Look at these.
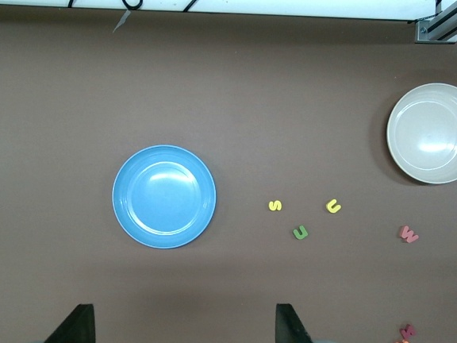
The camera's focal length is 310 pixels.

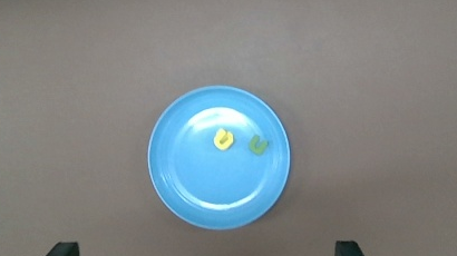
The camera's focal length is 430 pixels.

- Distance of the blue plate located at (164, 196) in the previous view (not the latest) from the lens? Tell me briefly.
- Somewhere near 60.3 cm.
